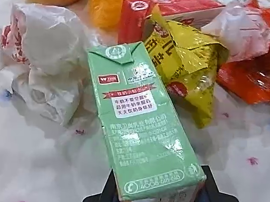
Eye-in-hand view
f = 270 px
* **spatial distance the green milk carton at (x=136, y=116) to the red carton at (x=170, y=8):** 4.3 in
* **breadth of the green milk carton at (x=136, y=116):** 1.2 in
